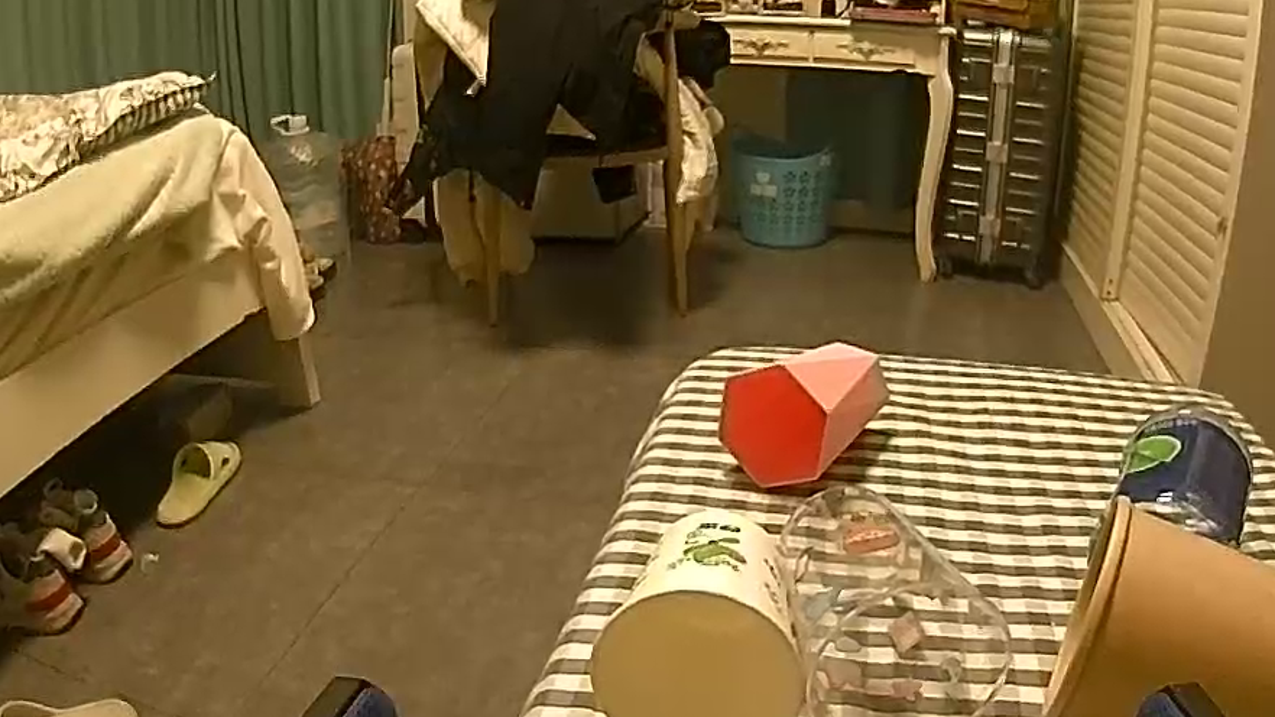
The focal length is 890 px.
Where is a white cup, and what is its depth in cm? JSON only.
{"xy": [704, 638], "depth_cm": 27.5}
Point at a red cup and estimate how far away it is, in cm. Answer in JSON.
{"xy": [807, 411], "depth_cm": 43.5}
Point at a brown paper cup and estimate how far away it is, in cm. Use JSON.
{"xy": [1188, 638], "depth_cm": 26.1}
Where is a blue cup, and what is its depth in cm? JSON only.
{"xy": [1188, 463], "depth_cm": 36.2}
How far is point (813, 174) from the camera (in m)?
2.501
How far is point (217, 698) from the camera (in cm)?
92.3
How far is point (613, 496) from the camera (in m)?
1.390
